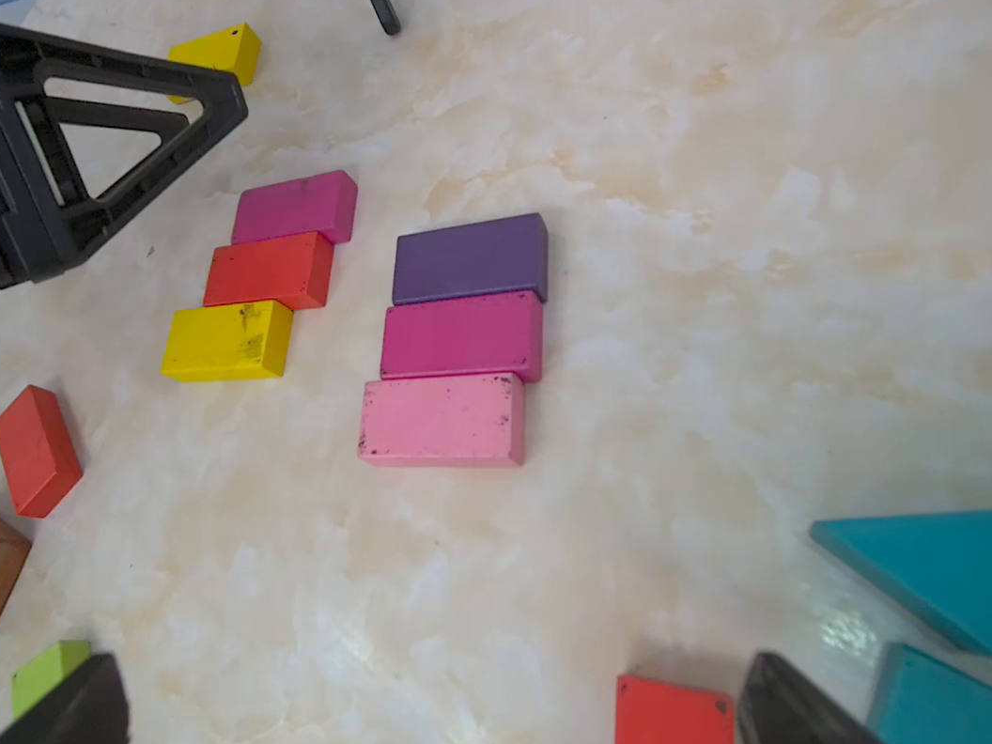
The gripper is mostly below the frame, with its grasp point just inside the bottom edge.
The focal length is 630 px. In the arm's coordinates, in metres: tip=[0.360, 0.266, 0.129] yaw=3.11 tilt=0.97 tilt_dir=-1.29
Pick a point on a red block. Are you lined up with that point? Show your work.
Red block: at (674, 724)
Where the gripper would land, going straight down: (590, 680)
Offset right in the image ≈ 0.024 m
Offset up in the image ≈ -0.009 m
Image right, in the arm's axes = (cos(yaw), sin(yaw)) = (cos(3.11), sin(3.11)) = (-1.000, 0.032)
Image up, in the arm's axes = (-sin(yaw), cos(yaw)) = (-0.032, -1.000)
Move = offset right * image right + offset up * image up = 0.024 * (-1.000, 0.032) + (-0.009) * (-0.032, -1.000) = (-0.024, 0.010) m
Goal = tip + move = (0.360, 0.266) + (-0.024, 0.010) = (0.336, 0.276) m
Distance to move = sqrt((-0.024)^2 + 0.010^2) = 0.026 m
Lined up (within 0.02 m)? 0.026 >= 0.02, so no
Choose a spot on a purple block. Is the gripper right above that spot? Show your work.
Purple block: at (480, 258)
Where the gripper would land, going straight down: (590, 680)
Offset right in the image ≈ -0.024 m
Offset up in the image ≈ 0.135 m
Image right, in the arm's axes = (cos(yaw), sin(yaw)) = (cos(3.11), sin(3.11)) = (-1.000, 0.032)
Image up, in the arm's axes = (-sin(yaw), cos(yaw)) = (-0.032, -1.000)
Move = offset right * image right + offset up * image up = -0.024 * (-1.000, 0.032) + 0.135 * (-0.032, -1.000) = (0.020, -0.136) m
Goal = tip + move = (0.360, 0.266) + (0.020, -0.136) = (0.380, 0.130) m
Distance to move = sqrt(0.020^2 + (-0.136)^2) = 0.137 m
Lined up (within 0.02 m)? 0.137 >= 0.02, so no
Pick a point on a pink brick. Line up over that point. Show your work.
Pink brick: at (436, 423)
Where the gripper would land, going straight down: (590, 680)
Offset right in the image ≈ -0.043 m
Offset up in the image ≈ 0.077 m
Image right, in the arm's axes = (cos(yaw), sin(yaw)) = (cos(3.11), sin(3.11)) = (-1.000, 0.032)
Image up, in the arm's axes = (-sin(yaw), cos(yaw)) = (-0.032, -1.000)
Move = offset right * image right + offset up * image up = -0.043 * (-1.000, 0.032) + 0.077 * (-0.032, -1.000) = (0.041, -0.078) m
Goal = tip + move = (0.360, 0.266) + (0.041, -0.078) = (0.401, 0.188) m
Distance to move = sqrt(0.041^2 + (-0.078)^2) = 0.088 m
Already lined up (within 0.02 m)? 0.088 >= 0.02, so no
